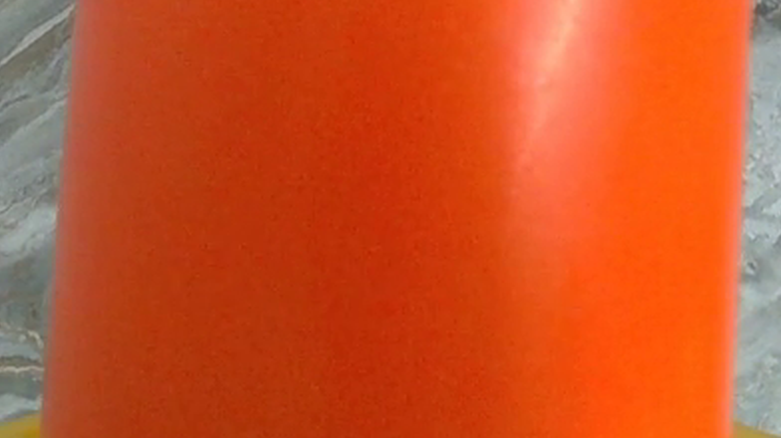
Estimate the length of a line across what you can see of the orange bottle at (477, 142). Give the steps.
Physical size ≈ 4.9 cm
Edges: (70, 124), (740, 155)
Size in the image = √((740 − 70)² + (155 − 124)²) = 671 px
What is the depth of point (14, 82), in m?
0.381
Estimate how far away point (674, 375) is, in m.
0.051
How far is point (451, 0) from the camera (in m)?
0.047
